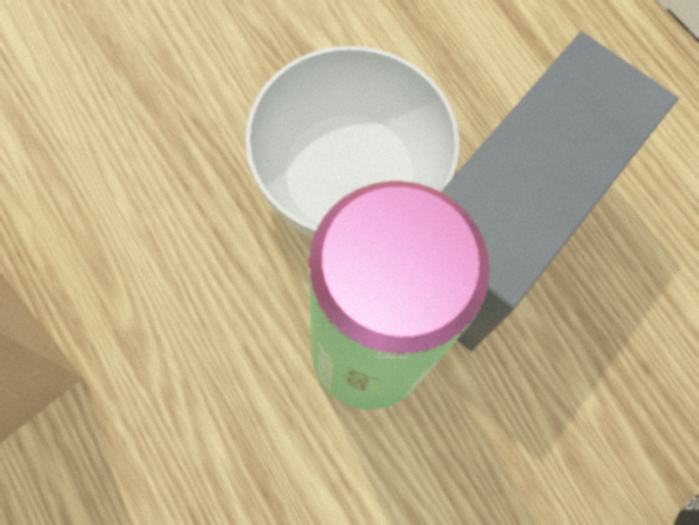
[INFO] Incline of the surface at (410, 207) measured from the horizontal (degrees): 0
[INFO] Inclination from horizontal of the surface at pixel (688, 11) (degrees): 90
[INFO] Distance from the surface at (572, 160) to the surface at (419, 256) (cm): 10.7
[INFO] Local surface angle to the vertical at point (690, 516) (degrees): 0
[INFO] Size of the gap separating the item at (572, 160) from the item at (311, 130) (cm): 0.4
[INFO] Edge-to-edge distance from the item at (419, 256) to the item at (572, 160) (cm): 0.4
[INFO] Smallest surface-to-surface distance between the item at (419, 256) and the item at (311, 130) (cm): 1.6
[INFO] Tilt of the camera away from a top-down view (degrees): 19
